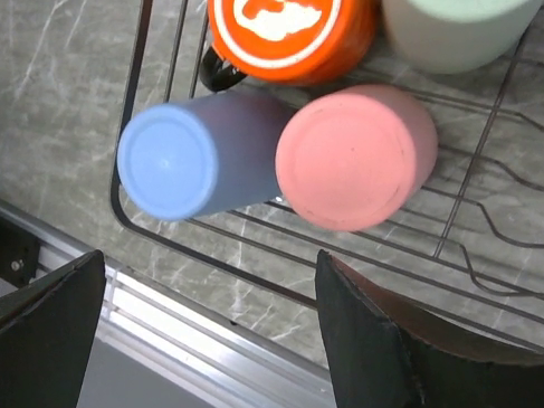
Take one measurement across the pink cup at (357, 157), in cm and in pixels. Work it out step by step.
Actual size ≈ 5.8 cm
Opposite edges: (307, 106), (403, 203)
Apparent size = √((403 − 307)² + (203 − 106)²) = 136 px
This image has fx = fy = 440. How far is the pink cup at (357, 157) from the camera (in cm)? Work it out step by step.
Depth = focal length × actual size / apparent size = 440 × 5.8 / 136 = 18.8 cm
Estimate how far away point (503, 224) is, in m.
0.305
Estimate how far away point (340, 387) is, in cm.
11.4
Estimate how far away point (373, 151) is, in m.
0.184
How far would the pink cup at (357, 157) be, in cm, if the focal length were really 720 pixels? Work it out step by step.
Depth = focal length × actual size / apparent size = 720 × 5.8 / 136 = 30.7 cm
